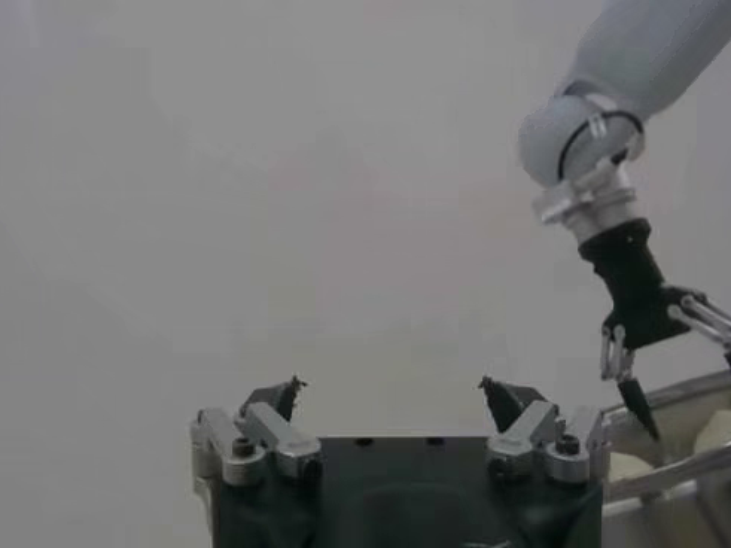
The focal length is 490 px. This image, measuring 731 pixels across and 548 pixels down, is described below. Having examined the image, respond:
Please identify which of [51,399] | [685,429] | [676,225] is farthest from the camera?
[676,225]

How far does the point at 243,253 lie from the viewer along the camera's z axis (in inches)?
28.89

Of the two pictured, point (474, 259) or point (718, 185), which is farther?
point (718, 185)

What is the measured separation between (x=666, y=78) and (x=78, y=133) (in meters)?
0.764

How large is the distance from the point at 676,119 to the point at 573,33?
273 mm

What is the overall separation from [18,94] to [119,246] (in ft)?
0.948

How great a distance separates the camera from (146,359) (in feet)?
2.208

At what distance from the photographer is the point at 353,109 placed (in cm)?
82.7

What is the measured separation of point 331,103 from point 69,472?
26.03 inches

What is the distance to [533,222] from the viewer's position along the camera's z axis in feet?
2.729

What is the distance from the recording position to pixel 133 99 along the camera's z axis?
76.5cm

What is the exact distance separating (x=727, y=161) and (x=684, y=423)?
0.736 metres

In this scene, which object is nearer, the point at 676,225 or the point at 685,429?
the point at 685,429

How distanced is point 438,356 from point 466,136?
0.386 meters

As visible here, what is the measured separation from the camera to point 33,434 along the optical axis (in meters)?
0.628

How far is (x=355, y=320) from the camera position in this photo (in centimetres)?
73.7

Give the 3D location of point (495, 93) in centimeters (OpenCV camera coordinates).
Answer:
(23.4, -32.6, 88.3)

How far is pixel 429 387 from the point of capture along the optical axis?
28.59 inches

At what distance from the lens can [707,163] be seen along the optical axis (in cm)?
96.4

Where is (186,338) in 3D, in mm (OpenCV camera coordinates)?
(-252, 91, 688)

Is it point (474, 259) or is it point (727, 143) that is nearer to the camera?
point (474, 259)

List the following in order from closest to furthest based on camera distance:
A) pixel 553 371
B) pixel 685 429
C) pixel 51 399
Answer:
pixel 685 429
pixel 51 399
pixel 553 371

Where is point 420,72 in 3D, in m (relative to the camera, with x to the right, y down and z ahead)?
(0.097, -0.357, 0.867)
